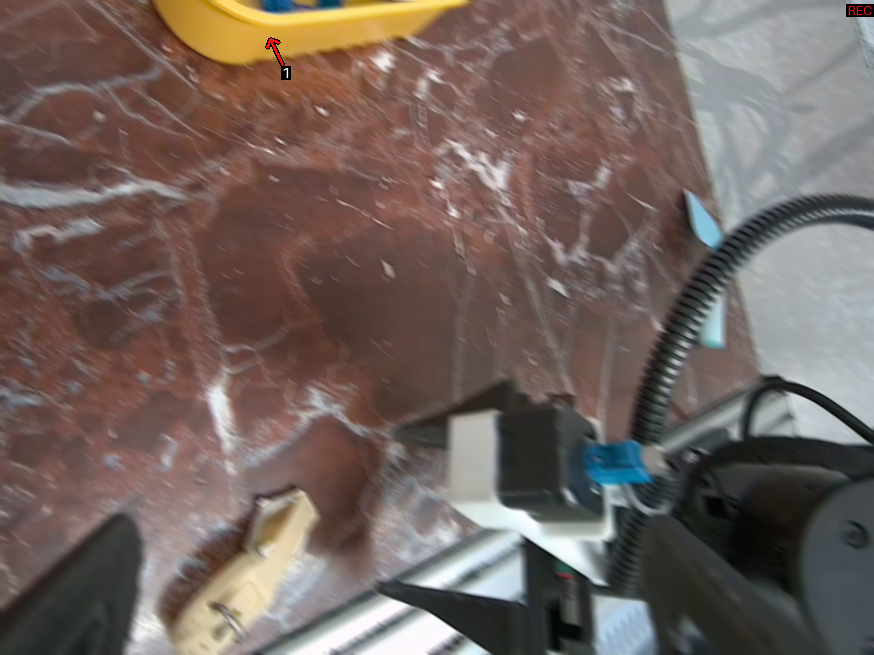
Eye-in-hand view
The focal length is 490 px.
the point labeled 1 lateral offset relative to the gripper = Left 7.1 centimeters.
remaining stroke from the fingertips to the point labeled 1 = 24.8 centimeters.
